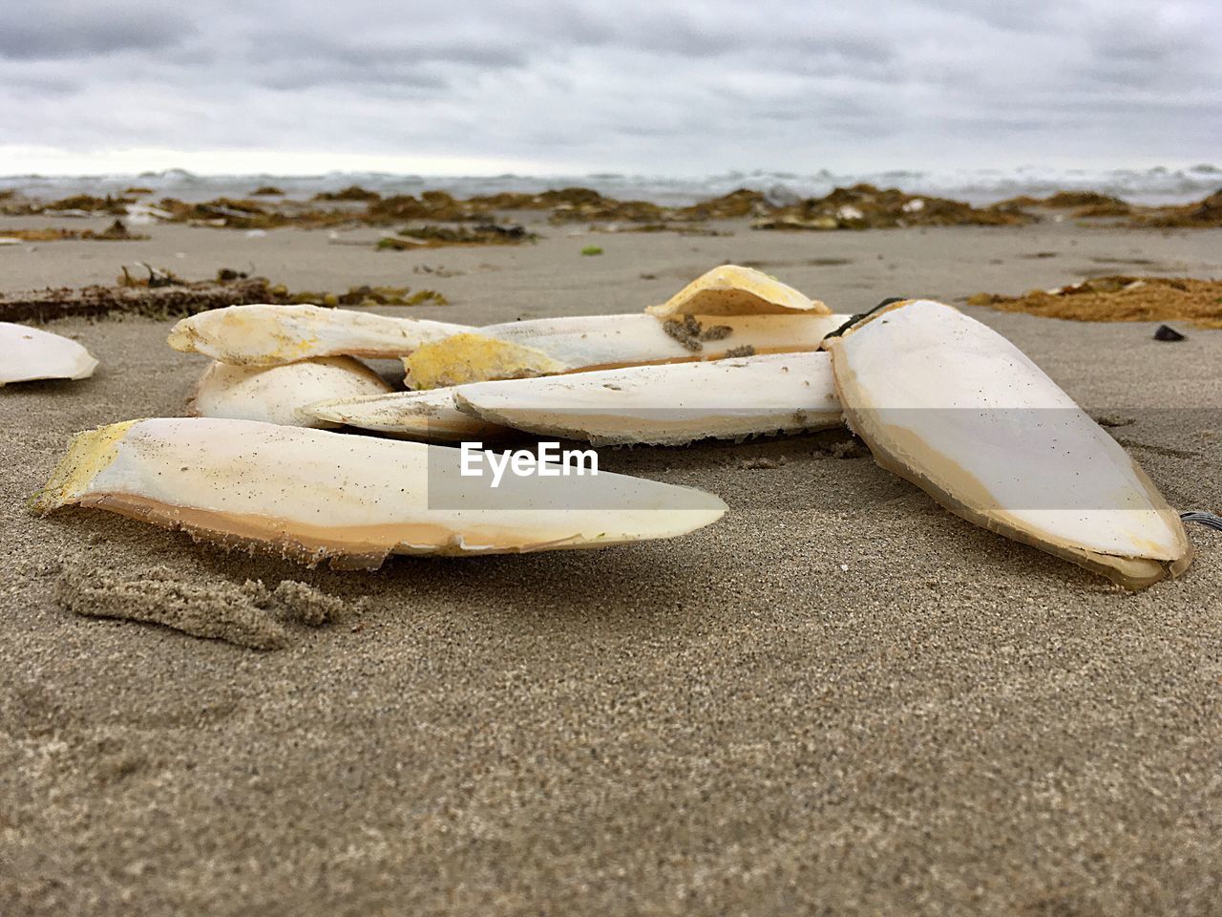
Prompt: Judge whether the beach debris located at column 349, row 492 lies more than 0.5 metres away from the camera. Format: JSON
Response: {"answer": false}

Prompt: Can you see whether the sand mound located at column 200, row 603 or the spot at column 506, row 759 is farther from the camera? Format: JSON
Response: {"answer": "sand mound located at column 200, row 603"}

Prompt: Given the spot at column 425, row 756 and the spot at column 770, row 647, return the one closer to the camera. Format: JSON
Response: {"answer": "spot at column 425, row 756"}

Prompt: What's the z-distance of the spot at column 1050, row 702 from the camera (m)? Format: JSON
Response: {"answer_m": 0.254}

